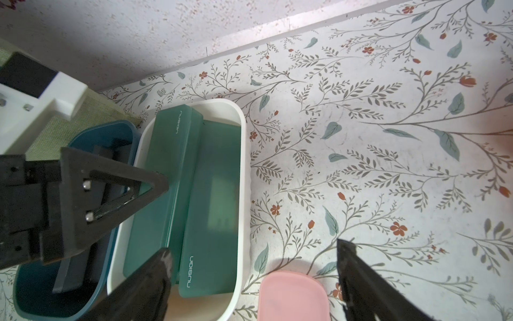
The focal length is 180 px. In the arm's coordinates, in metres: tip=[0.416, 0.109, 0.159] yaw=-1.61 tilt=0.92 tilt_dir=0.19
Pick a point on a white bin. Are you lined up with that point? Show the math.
White bin: pixel (211, 308)
Where the gripper would land if lowered vertically: (288, 251)
Error right in the image ≈ -0.079 m
Error up in the image ≈ -0.051 m
Image right, in the arm's axes = (cos(yaw), sin(yaw)) = (cos(-1.61), sin(-1.61)) = (-0.039, -0.999)
Image up, in the arm's axes = (-sin(yaw), cos(yaw)) = (0.999, -0.039)
Move = error right · image right + error up · image up = -0.079 · (-0.039, -0.999) + (-0.051) · (0.999, -0.039) = (-0.048, 0.081) m
New position = tip + move = (0.416, 0.109) + (-0.048, 0.081) = (0.368, 0.190) m
Distance to move = √((-0.048)² + 0.081²) = 0.094 m
Lined up (within 0.02 m)? 0.094 ≥ 0.02, so no
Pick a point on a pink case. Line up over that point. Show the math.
Pink case: pixel (292, 299)
Where the gripper would land if lowered vertically: (288, 251)
Error right in the image ≈ 0.003 m
Error up in the image ≈ -0.044 m
Image right, in the arm's axes = (cos(yaw), sin(yaw)) = (cos(-1.61), sin(-1.61)) = (-0.039, -0.999)
Image up, in the arm's axes = (-sin(yaw), cos(yaw)) = (0.999, -0.039)
Move = error right · image right + error up · image up = 0.003 · (-0.039, -0.999) + (-0.044) · (0.999, -0.039) = (-0.044, -0.001) m
New position = tip + move = (0.416, 0.109) + (-0.044, -0.001) = (0.372, 0.108) m
Distance to move = √((-0.044)² + (-0.001)²) = 0.044 m
Lined up before the move (within 0.02 m)? 0.044 ≥ 0.02, so no
